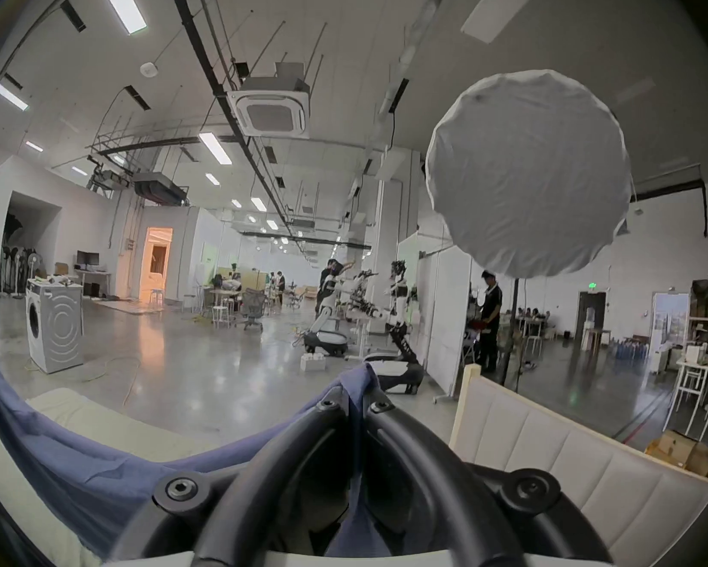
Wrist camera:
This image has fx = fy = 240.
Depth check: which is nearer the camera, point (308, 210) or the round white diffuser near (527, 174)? round white diffuser near (527, 174)
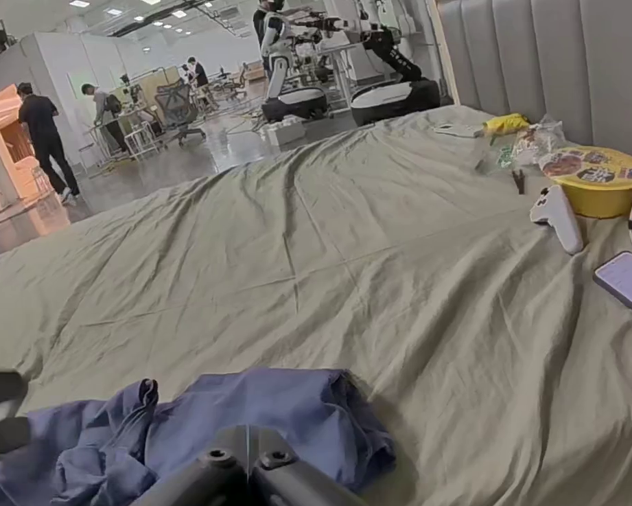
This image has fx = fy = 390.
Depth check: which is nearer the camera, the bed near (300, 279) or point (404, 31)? bed near (300, 279)
